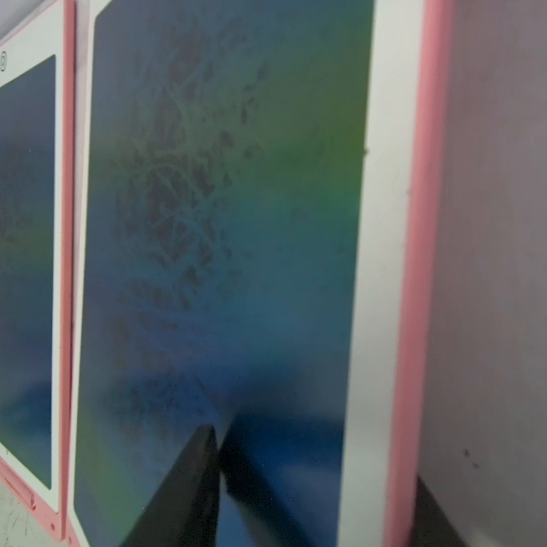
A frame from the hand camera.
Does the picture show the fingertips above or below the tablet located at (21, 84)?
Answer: below
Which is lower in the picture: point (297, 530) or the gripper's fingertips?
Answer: point (297, 530)
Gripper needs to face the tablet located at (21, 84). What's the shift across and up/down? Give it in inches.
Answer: left 6.5 inches / up 2.4 inches
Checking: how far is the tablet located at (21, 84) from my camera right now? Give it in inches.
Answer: 9.1 inches
